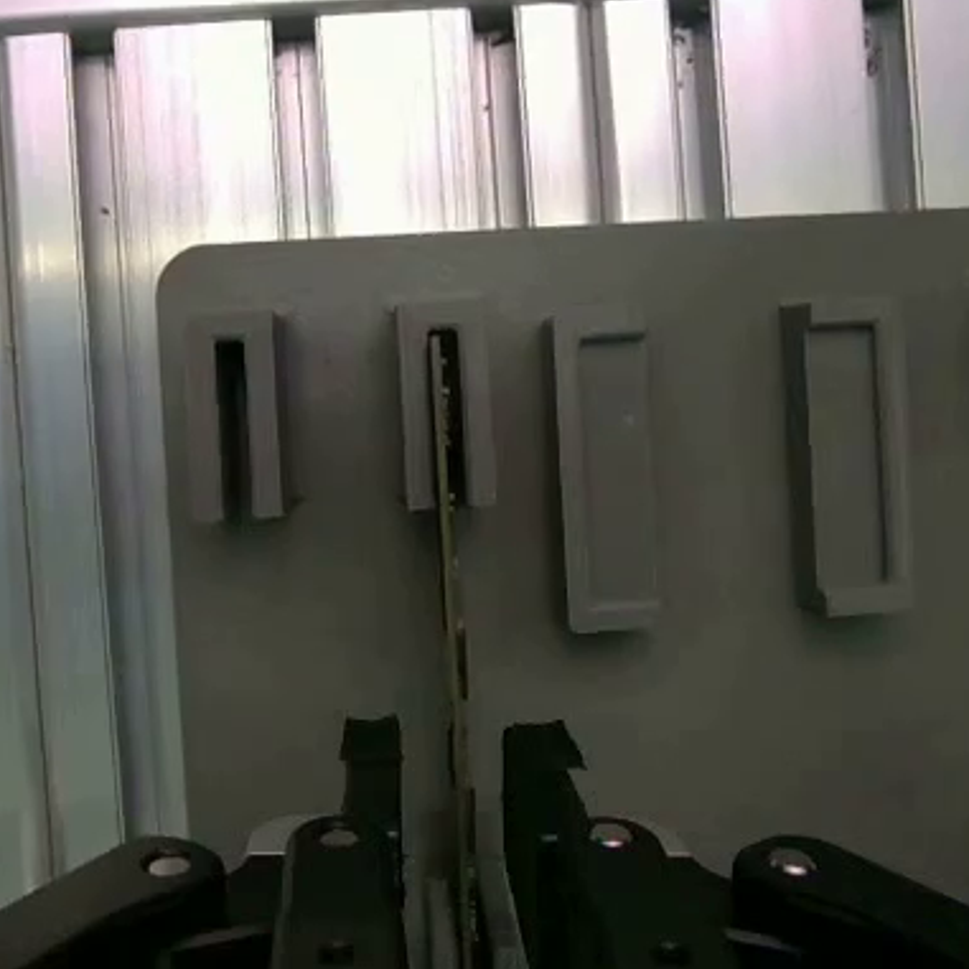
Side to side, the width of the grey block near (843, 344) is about 2 centimeters.
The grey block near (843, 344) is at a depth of 19 centimeters.
